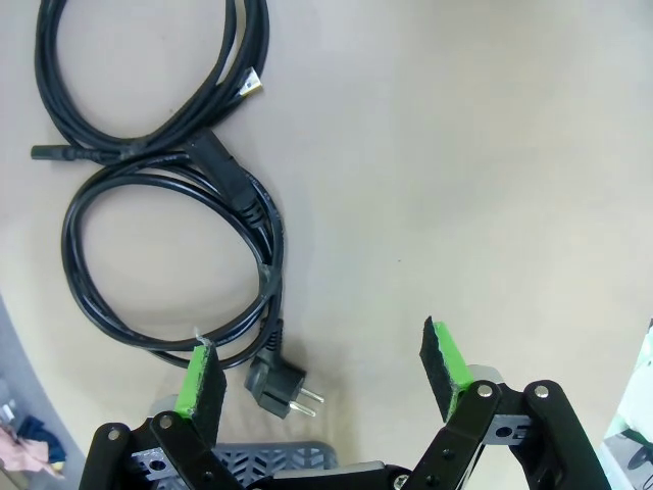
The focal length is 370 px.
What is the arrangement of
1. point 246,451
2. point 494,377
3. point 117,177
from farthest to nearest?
point 246,451 > point 117,177 > point 494,377

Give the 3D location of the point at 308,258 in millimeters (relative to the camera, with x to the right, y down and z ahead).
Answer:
(-12, 5, 226)

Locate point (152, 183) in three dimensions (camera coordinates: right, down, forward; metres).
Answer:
(-0.099, -0.038, 0.191)

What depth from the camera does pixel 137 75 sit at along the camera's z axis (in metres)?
0.185

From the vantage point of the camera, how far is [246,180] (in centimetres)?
18.5

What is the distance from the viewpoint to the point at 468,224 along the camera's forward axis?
0.715 ft

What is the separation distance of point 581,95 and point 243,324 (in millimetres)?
264

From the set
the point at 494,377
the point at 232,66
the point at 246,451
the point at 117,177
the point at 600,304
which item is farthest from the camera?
the point at 246,451

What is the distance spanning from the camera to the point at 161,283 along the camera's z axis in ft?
0.763

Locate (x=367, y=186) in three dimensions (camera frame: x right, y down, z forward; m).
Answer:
(0.023, -0.037, 0.210)

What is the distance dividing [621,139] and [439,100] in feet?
0.478

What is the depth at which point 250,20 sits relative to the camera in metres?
0.164

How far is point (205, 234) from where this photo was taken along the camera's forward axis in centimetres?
22.1

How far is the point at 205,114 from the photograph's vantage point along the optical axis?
0.589 ft

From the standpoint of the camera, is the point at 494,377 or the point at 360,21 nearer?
the point at 494,377

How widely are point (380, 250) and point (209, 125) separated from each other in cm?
12.4

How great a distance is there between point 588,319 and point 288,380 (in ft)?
0.782

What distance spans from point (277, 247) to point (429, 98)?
4.77 inches

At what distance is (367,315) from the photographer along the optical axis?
0.240 m

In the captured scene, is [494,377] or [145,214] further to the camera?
[145,214]

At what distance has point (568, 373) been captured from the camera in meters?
0.263

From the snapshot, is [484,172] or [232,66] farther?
[484,172]

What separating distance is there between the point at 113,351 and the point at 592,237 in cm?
37.5
